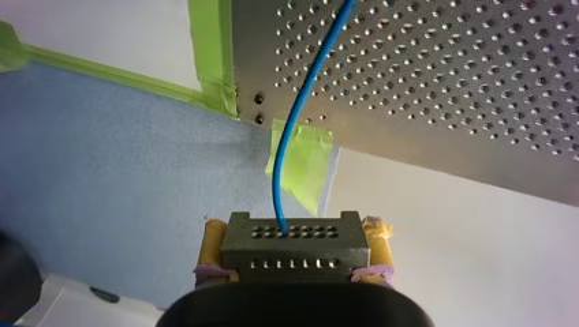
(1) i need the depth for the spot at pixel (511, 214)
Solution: Roughly 482 millimetres.
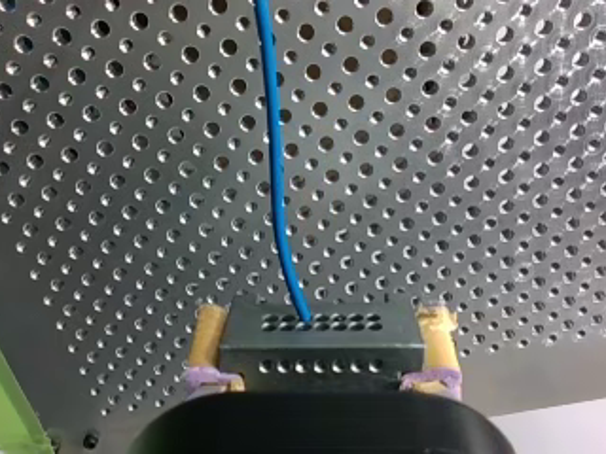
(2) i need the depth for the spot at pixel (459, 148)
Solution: Roughly 325 millimetres.
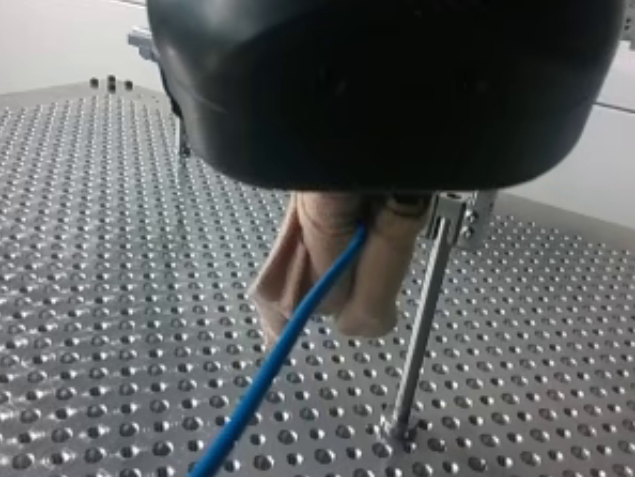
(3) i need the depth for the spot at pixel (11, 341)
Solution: Roughly 340 millimetres.
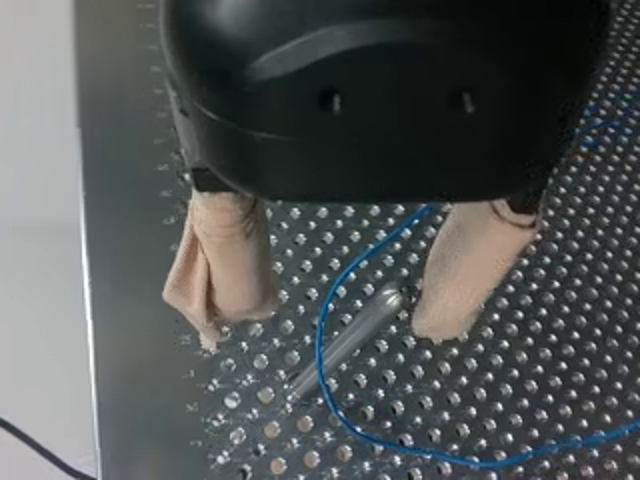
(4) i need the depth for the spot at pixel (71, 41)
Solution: Roughly 438 millimetres.
